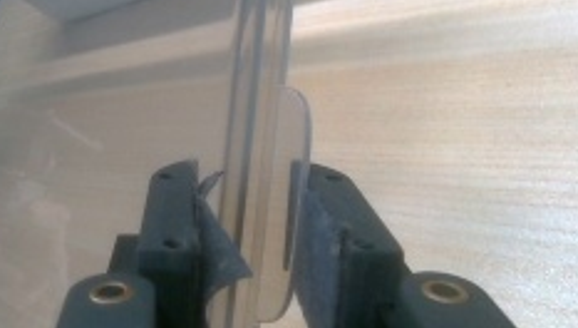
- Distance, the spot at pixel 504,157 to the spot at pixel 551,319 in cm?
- 4.1 cm
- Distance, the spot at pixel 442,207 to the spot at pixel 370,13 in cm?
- 8.2 cm
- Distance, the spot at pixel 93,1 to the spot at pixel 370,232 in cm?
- 25.5 cm
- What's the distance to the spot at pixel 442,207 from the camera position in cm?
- 14.6 cm
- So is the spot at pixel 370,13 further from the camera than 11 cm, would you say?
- Yes
